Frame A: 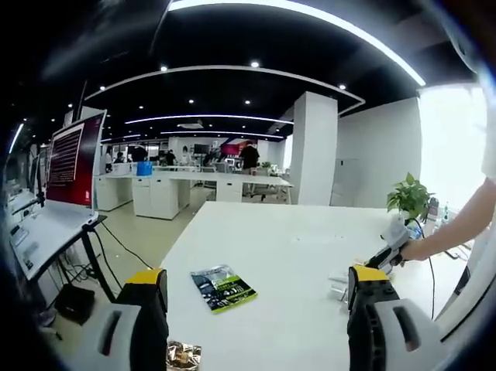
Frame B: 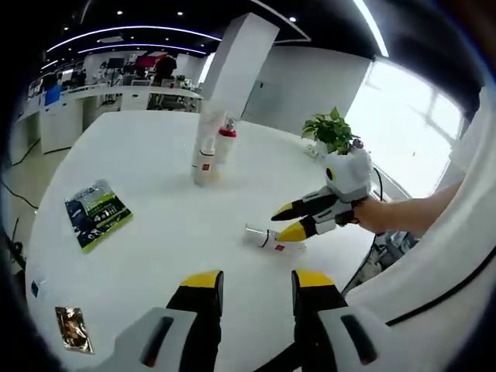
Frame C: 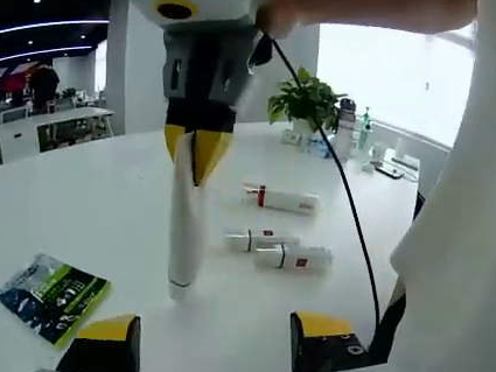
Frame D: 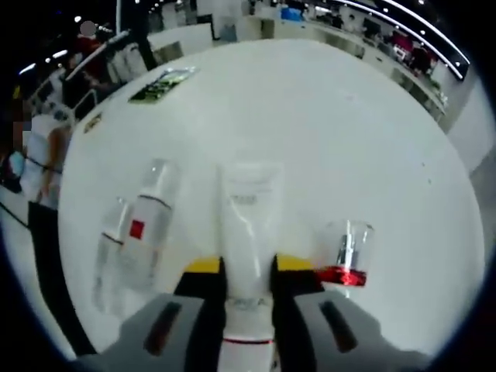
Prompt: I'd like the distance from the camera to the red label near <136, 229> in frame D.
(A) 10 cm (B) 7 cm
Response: A

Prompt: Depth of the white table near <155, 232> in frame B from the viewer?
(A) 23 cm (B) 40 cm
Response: A

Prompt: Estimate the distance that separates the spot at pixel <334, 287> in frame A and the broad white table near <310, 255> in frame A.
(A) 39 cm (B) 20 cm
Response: B

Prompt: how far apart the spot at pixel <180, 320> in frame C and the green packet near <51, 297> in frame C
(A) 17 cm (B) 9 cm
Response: A

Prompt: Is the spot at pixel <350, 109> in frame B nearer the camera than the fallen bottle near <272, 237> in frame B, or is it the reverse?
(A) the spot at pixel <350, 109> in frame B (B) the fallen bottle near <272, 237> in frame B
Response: B

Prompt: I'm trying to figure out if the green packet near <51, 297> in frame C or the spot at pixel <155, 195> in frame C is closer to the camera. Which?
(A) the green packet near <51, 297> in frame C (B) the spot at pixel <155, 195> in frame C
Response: A

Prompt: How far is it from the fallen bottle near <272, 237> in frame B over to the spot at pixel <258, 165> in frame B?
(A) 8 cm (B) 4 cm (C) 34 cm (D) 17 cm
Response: C

